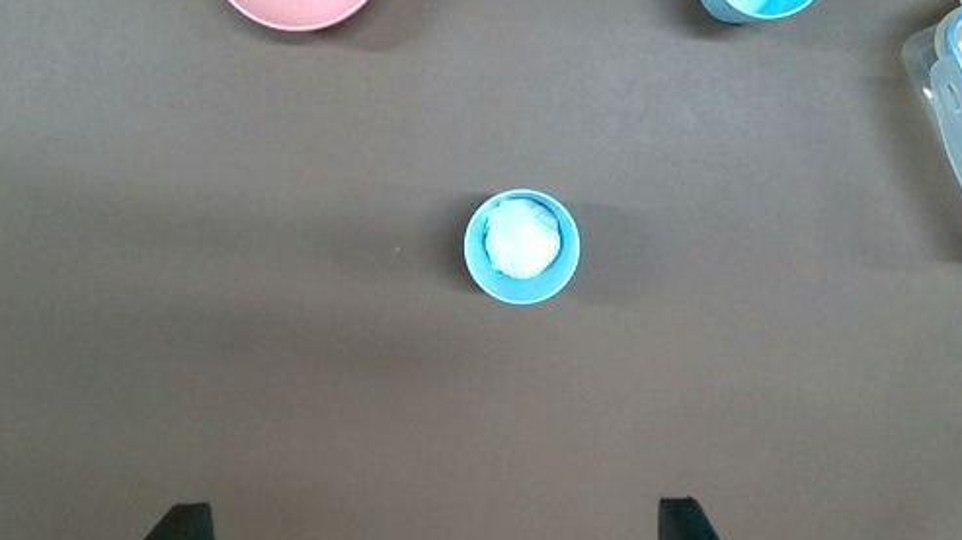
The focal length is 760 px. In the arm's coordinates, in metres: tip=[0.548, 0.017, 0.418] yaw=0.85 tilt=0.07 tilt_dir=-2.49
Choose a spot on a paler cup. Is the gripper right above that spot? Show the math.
Paler cup: at (520, 248)
Spot straight below the gripper: (506, 260)
Error right in the picture ≈ 0.010 m
Error up in the picture ≈ 0.009 m
Picture right, in the arm's axes = (cos(yaw), sin(yaw)) = (cos(0.85), sin(0.85)) = (0.660, 0.751)
Picture up, in the arm's axes = (-sin(yaw), cos(yaw)) = (-0.751, 0.660)
Move = error right * picture right + error up * picture up = 0.010 * (0.660, 0.751) + 0.009 * (-0.751, 0.660) = (0.000, 0.013) m
Target = tip + move = (0.548, 0.017) + (0.000, 0.013) = (0.548, 0.030) m
Distance to move = sqrt(0.000^2 + 0.013^2) = 0.013 m
Lined up (within 0.02 m)? 0.013 < 0.02, so yes
